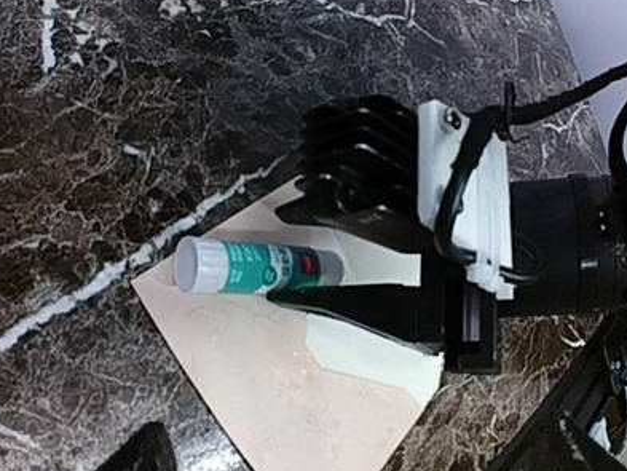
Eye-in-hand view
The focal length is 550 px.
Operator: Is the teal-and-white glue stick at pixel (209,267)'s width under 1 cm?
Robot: no
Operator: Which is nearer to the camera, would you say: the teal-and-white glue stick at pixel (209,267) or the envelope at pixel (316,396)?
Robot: teal-and-white glue stick
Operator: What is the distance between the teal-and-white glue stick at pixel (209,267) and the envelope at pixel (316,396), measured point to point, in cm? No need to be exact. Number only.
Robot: 9
